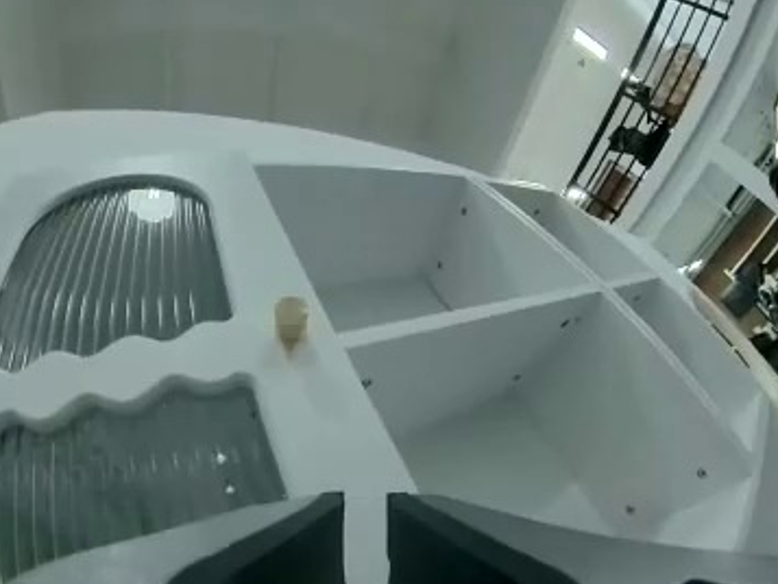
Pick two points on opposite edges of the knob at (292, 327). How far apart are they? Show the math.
Actual size: about 3.4 cm
Endpoints: (292, 297), (292, 351)
Apparent size = 351 - 297 = 54 px
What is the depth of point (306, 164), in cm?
42.9
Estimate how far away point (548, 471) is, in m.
0.46
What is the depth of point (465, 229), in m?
0.59
